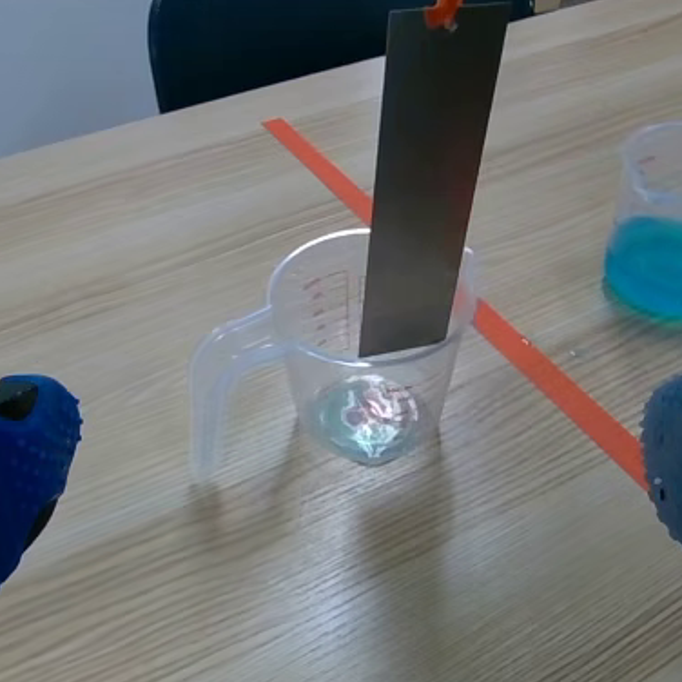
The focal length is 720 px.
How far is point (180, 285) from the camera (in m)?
0.47
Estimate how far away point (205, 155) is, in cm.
58.7
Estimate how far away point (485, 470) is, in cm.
36.3
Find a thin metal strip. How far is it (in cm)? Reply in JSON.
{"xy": [438, 73], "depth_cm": 23.3}
